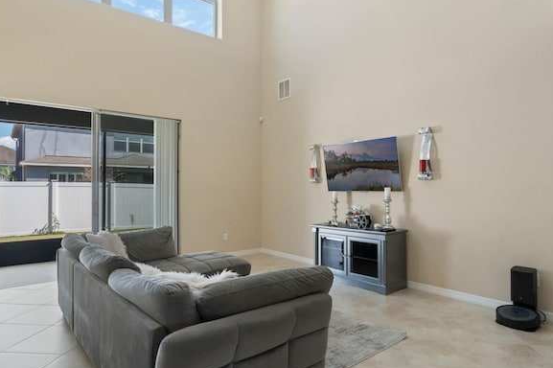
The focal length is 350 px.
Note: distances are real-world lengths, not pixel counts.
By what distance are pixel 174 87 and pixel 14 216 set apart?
3.76m

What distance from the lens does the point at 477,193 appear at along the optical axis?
3.81 m

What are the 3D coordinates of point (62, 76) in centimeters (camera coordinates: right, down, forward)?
(-294, -148, 484)

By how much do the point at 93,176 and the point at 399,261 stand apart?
4481mm

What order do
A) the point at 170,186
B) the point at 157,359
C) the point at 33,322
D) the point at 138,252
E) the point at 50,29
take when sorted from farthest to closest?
the point at 170,186 > the point at 50,29 > the point at 138,252 > the point at 33,322 > the point at 157,359

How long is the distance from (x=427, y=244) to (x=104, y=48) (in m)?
5.28

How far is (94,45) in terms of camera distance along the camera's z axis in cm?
509

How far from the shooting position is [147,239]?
410cm

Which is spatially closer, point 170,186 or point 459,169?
point 459,169

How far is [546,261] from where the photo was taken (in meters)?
3.32

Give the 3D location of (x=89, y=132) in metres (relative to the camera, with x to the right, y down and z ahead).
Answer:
(-3.76, -1.03, 7.07)

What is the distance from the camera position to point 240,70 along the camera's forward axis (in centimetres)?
666

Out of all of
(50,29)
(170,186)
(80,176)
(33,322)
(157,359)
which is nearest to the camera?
(157,359)

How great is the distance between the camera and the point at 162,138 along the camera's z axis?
19.1 feet

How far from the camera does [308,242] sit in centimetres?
587

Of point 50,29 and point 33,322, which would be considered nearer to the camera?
point 33,322

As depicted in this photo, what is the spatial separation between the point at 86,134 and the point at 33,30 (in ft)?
8.91

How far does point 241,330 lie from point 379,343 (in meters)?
1.64

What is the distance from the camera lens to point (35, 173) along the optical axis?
6510 millimetres

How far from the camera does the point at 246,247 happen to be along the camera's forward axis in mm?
6696

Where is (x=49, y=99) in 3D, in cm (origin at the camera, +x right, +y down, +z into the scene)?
(-305, -114, 473)

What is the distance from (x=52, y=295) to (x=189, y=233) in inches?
86.6

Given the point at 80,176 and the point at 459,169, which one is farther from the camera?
the point at 80,176
